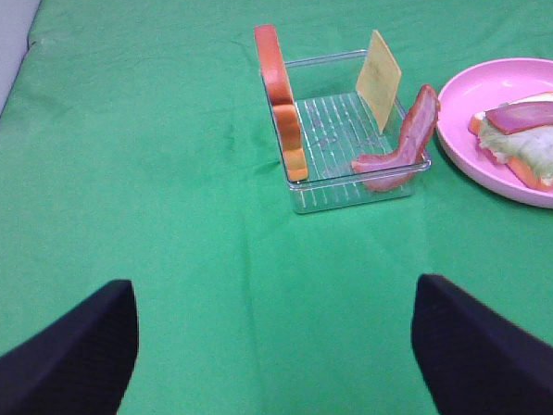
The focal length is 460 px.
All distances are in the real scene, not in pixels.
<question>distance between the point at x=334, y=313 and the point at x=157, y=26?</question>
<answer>522 millimetres</answer>
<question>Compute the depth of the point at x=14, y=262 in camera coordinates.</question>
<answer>435 millimetres</answer>
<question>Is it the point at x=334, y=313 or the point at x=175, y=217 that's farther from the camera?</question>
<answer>The point at x=175, y=217</answer>
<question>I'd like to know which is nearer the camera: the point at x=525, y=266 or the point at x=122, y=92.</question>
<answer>The point at x=525, y=266</answer>
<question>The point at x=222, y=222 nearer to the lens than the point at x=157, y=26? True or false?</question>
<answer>True</answer>
